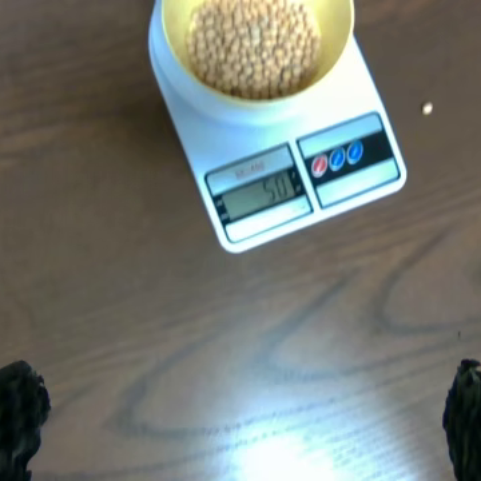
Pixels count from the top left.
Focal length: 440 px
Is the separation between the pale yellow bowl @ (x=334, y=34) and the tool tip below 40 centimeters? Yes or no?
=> yes
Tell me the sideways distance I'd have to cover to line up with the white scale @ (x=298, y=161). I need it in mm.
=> right 36 millimeters
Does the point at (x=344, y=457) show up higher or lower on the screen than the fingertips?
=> lower
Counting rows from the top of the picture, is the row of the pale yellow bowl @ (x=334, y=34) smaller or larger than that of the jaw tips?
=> smaller
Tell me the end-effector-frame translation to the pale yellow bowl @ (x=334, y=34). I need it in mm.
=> right 56 millimeters, then up 69 millimeters, then forward 248 millimeters
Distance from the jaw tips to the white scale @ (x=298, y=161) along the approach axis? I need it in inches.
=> ~9.6 inches
